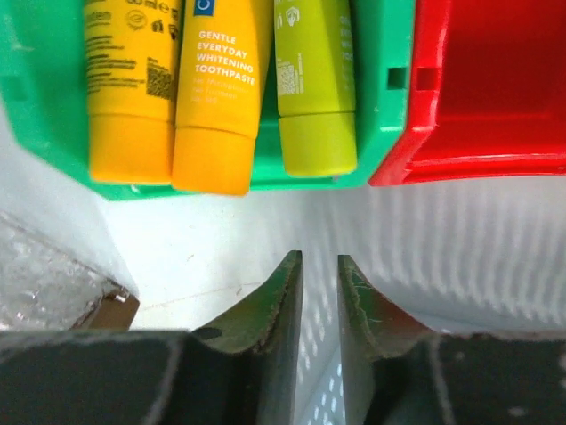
From the end effector fingertips to the green tube at 311,22 it is 8.6cm.
For the fingers to line up with the yellow tube at 227,24, the hand should shift 3.1cm to the left.
The camera's distance to the yellow tube at 227,24 comes out to 13.1cm.
